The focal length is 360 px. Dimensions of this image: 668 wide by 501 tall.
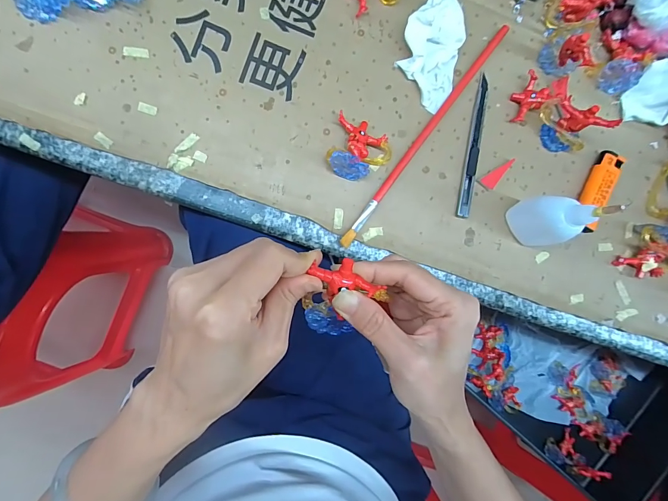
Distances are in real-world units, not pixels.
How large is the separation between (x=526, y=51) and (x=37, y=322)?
2.600ft

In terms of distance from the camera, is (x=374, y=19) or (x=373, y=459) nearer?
(x=374, y=19)

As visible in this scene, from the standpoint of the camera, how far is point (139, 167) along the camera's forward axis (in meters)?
0.313

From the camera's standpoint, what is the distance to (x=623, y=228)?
1.246 feet

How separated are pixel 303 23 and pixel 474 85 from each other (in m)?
0.173

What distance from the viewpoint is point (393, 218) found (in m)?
0.343

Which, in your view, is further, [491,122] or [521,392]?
[521,392]

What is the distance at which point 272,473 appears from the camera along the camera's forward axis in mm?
320

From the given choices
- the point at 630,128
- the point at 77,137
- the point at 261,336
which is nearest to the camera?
the point at 261,336

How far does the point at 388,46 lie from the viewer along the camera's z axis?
0.343m

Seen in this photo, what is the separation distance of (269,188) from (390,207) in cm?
11.5

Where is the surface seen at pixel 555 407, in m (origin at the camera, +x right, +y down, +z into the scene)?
(0.382, 0.273, 0.642)

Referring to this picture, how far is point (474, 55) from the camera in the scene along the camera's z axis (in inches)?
13.98

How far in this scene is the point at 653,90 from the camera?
1.252 feet

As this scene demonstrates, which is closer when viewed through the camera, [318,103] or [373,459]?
[318,103]

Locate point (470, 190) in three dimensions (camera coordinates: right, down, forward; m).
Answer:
(0.129, -0.057, 0.348)

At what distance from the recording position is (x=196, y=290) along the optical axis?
0.167m

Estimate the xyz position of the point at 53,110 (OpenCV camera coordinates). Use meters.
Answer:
(-0.241, -0.120, 0.297)

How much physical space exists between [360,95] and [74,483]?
368 millimetres

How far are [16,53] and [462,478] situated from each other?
1.590 feet

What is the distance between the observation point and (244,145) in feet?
1.050

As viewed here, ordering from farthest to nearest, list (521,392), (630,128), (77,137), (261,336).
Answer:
(521,392) → (630,128) → (77,137) → (261,336)

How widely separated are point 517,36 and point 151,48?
1.142 feet
